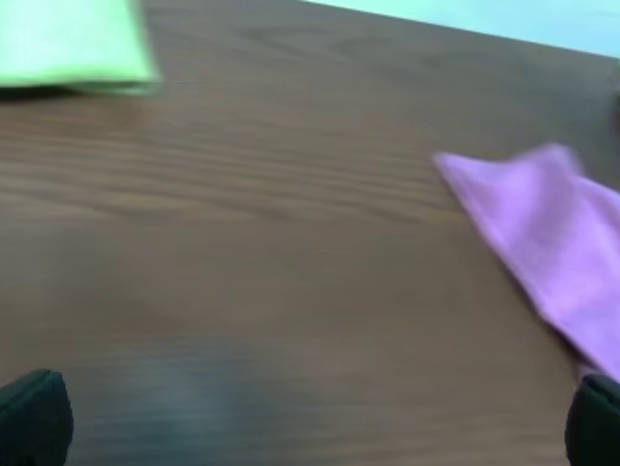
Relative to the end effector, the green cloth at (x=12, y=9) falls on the left.
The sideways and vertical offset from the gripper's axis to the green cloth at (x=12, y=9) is 18.9 centimeters to the left and 3.4 centimeters up.
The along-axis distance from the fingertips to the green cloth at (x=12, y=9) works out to 28.8 centimeters.
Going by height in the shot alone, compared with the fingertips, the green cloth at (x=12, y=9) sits higher.
